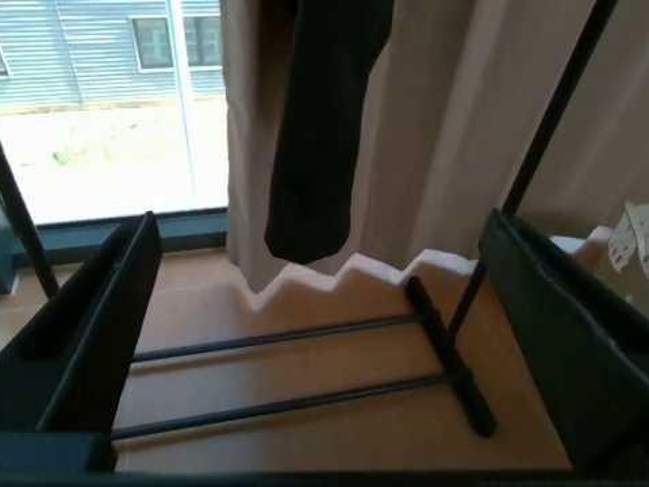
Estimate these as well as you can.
Prompt: distance camera pixel [10, 66]
In cm, please.
Response: I'd say 86.6 centimetres.

Prompt: Check which of pixel [156, 444] and pixel [154, 148] is farther from the camera.
Response: The more distant is pixel [154, 148].

Prompt: How far would I have to move to get from pixel [407, 232] to pixel [183, 79] in a straight line? In cm, please.
Response: It comes to 64.1 centimetres.

Prompt: What distance is pixel [88, 175] from the camera at? In cm, please.
Response: Its depth is about 107.7 centimetres.

Prompt: camera to pixel [407, 232] distance pls
In cm, please.
Response: Its depth is about 109.7 centimetres.

Prompt: Is the camera more than 200 centimetres away from pixel [183, 79]?
Response: no

Prompt: Work out how far pixel [7, 322] is from the camera's viewpoint. In cm, please.
Response: 98.5 centimetres.

Prompt: For the log: distance between pixel [10, 66] and pixel [154, 148]? In cm, please.
Response: Around 33.9 centimetres.

